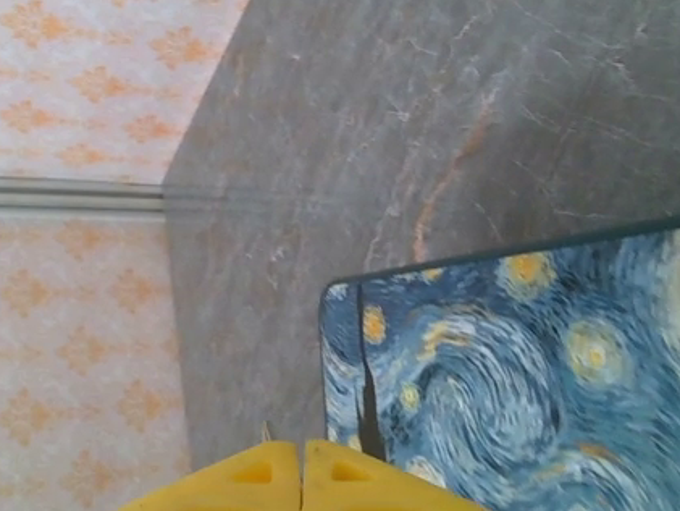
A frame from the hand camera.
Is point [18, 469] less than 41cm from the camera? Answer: No.
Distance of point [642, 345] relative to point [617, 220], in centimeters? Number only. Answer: 10.3
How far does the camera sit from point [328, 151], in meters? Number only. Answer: 0.393
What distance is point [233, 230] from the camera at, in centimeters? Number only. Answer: 54.5
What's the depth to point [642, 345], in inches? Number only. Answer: 4.9
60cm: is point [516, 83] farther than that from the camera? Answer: No.
